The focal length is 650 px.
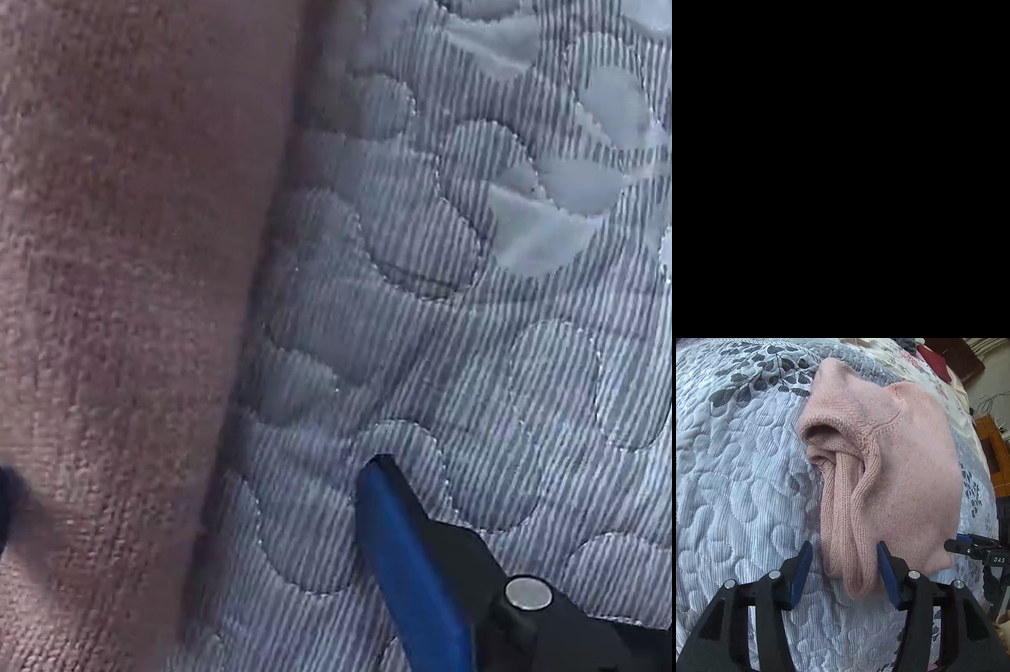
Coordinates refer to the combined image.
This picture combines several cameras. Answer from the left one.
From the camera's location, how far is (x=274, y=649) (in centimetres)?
13.0

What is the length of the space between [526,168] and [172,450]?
9.1 centimetres

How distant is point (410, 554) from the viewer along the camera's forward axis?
97mm

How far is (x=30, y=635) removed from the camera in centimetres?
11.0

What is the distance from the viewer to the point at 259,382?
0.141 meters

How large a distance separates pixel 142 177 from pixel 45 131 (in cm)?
1.8

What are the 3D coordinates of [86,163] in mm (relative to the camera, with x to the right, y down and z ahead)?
(-39, -27, 95)

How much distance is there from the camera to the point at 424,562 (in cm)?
9.4

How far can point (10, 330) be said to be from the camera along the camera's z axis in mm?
99

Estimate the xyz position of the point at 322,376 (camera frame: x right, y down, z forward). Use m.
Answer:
(-0.003, 0.008, 0.137)

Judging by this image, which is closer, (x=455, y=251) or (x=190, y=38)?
(x=190, y=38)

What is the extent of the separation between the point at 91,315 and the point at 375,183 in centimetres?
6.8

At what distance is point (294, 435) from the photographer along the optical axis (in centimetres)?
13.7

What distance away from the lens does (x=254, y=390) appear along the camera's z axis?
5.59 inches

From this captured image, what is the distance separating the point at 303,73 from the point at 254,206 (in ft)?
0.151

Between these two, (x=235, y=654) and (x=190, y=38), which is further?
(x=235, y=654)
